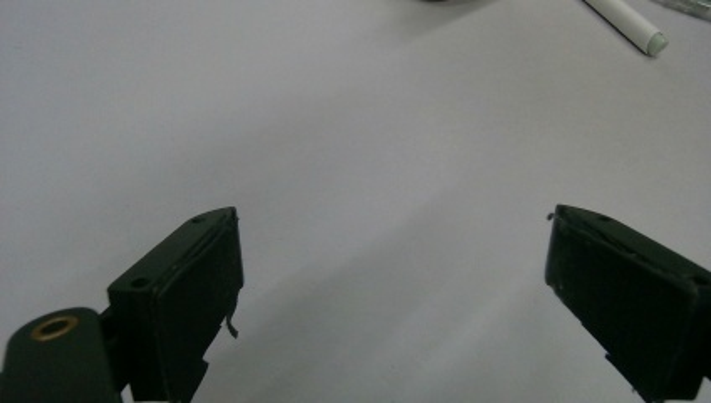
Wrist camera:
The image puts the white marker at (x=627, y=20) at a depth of 0.228 m.
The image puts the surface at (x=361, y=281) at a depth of 0.135 m.
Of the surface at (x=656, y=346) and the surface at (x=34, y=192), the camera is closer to the surface at (x=656, y=346).
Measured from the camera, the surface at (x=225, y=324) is 0.123 m away.
